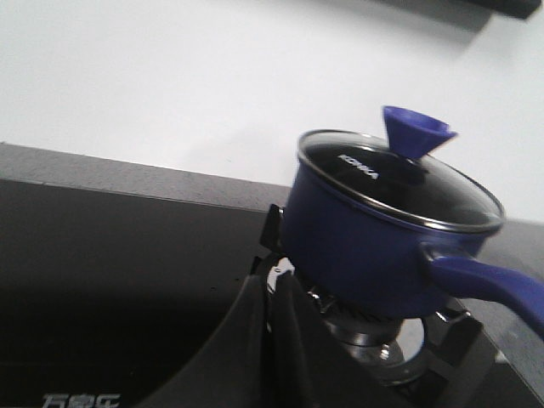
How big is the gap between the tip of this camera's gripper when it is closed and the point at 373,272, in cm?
19.0

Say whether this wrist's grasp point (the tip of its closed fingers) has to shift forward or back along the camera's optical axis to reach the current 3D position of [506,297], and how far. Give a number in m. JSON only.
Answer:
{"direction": "forward", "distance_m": 0.098}

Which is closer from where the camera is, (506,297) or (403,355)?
(506,297)

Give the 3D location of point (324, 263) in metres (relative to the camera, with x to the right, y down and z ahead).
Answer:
(0.038, 0.057, 0.310)

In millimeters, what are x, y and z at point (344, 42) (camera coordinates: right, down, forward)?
(94, -189, 549)

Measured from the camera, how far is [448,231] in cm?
27.1

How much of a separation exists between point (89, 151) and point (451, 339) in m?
0.472

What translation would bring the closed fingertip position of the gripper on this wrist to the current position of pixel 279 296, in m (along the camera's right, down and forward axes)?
(0.002, -0.007, -0.015)

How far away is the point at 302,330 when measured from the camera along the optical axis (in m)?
0.085

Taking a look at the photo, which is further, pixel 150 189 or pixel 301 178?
pixel 150 189

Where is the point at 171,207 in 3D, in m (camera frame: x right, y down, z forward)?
(-0.119, 0.024, 0.492)

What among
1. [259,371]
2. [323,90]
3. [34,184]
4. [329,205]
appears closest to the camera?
[259,371]

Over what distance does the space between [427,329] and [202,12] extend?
1.371ft

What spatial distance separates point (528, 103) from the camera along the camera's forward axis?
0.646 meters

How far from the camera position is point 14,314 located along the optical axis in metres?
0.309

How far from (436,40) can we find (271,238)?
362mm

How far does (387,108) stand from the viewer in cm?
33.1

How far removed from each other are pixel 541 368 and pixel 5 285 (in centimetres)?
48.1

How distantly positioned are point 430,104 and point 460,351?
0.367m

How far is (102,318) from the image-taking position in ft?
1.067

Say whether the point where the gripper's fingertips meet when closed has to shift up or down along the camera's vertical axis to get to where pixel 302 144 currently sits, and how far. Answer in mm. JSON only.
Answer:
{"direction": "up", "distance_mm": 69}

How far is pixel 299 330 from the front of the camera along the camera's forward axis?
0.085m

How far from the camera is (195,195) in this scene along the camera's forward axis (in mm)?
533

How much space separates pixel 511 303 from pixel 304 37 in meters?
0.417

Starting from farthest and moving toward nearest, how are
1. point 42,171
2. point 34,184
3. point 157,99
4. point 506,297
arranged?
point 157,99 > point 42,171 > point 34,184 > point 506,297

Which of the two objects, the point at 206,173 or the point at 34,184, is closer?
the point at 34,184

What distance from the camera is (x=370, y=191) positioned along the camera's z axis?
0.280 metres
